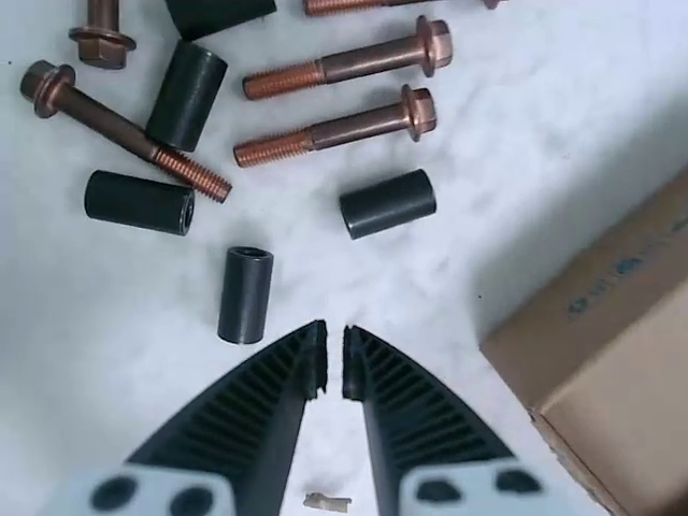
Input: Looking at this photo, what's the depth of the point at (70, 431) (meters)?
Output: approx. 0.202 m
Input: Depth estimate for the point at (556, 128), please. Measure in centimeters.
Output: approx. 19.1 cm
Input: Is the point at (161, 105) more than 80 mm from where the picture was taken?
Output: yes
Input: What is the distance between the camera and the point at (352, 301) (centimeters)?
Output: approx. 19.8 cm
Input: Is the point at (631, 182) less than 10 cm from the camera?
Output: no
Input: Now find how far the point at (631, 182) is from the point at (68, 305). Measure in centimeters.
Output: approx. 23.0 cm
